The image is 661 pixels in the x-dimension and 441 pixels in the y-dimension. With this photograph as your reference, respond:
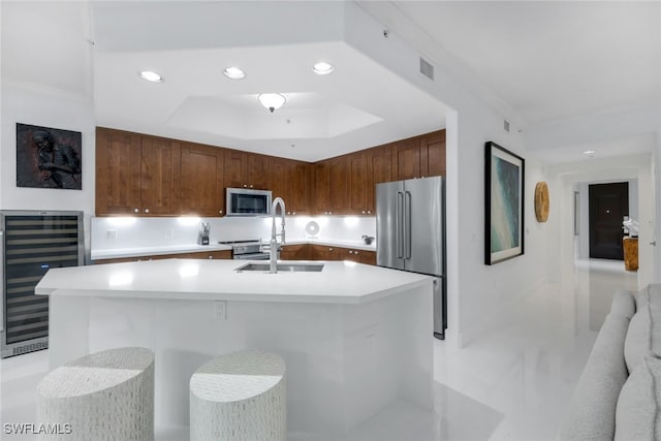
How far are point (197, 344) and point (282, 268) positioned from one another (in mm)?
873

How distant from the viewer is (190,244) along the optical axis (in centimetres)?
453

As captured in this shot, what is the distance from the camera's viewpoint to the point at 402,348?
7.04ft

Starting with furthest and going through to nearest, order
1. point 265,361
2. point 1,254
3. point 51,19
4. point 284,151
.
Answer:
point 284,151 > point 1,254 > point 51,19 > point 265,361

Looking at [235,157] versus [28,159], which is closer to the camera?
[28,159]

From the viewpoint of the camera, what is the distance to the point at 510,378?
243cm

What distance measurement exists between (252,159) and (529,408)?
4.42 meters

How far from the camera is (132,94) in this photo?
2625mm

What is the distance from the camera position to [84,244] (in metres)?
3.33

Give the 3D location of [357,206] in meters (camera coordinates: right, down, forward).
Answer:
(0.44, -0.23, 4.85)

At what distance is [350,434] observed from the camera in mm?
1825

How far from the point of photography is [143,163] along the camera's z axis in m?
3.84

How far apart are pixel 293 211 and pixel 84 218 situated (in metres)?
2.91

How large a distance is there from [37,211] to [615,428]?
437 centimetres

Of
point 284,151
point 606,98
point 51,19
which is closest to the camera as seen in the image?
point 51,19

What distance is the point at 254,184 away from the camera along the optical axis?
490 cm

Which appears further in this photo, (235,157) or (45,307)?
(235,157)

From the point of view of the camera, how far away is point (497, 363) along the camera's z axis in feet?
8.84

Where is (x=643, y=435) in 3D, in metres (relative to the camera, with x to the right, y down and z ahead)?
(0.67, 0.46, 0.65)

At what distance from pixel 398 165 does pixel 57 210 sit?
4.01m

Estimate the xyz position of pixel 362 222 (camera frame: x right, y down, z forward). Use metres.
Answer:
(0.55, 0.04, 5.32)

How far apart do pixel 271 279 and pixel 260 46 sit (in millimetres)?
1459
